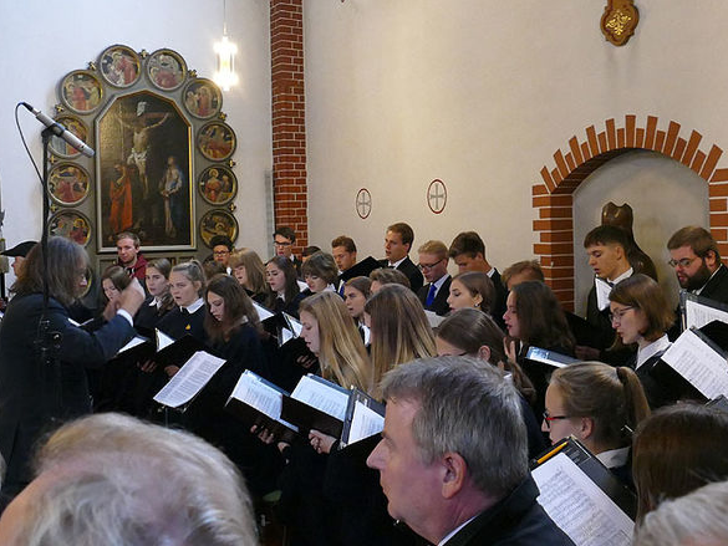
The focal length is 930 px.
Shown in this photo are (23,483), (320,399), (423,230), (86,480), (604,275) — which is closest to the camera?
(86,480)

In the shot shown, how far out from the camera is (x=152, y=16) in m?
11.8

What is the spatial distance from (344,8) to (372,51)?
3.05ft

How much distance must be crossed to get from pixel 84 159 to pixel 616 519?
403 inches

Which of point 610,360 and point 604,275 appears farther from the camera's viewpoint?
point 604,275

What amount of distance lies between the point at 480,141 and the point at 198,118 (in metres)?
4.55

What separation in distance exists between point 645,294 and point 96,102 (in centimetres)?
865

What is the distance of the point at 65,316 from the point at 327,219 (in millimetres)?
7422

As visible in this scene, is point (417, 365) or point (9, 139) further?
point (9, 139)

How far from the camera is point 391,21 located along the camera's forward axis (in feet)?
34.0

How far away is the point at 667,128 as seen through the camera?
697 cm

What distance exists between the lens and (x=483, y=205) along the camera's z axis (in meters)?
9.00

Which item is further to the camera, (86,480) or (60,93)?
(60,93)

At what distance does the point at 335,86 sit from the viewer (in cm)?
1158

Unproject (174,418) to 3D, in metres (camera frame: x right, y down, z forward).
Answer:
(-1.27, 0.98, 6.40)

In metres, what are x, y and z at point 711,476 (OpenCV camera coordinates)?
(0.81, 0.47, 2.16)

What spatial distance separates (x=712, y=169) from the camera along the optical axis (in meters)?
6.61

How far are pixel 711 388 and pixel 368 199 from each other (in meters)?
7.79

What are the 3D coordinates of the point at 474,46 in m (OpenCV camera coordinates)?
(1.09, -2.22, 9.06)

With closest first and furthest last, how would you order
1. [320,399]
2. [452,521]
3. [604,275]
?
[452,521] < [320,399] < [604,275]

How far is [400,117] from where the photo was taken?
1031 cm

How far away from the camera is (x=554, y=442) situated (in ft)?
10.0

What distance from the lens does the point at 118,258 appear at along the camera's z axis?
438 inches
